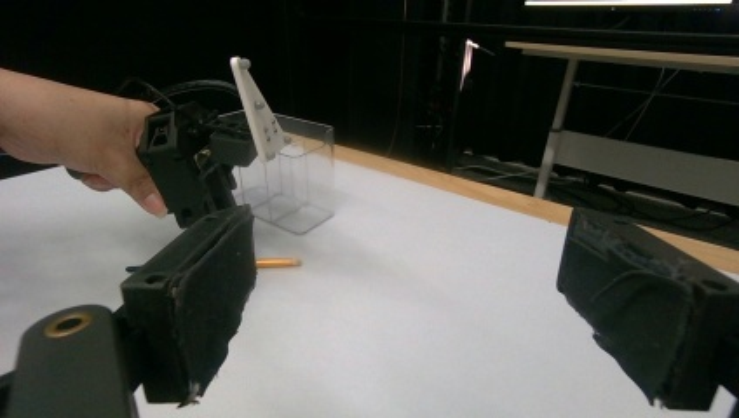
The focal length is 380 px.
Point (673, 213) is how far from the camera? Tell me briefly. The depth is 174.0 cm.
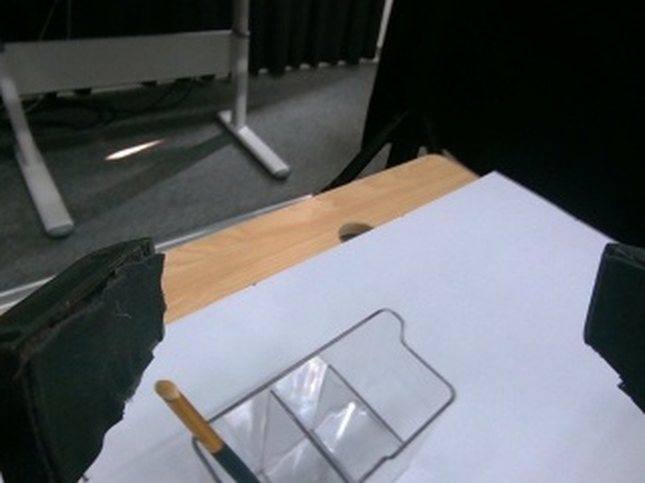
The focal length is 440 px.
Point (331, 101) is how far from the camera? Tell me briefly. The depth is 222.1 cm.
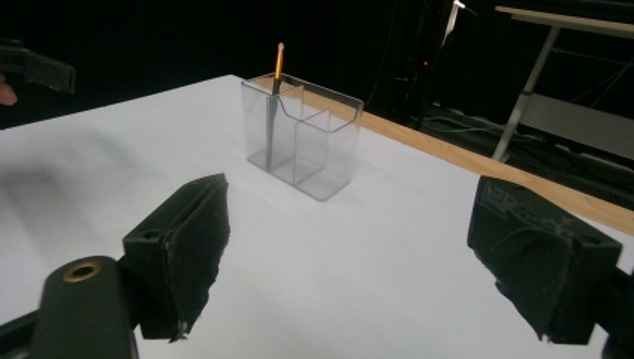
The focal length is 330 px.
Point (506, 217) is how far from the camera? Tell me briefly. The depth is 7.2 cm.
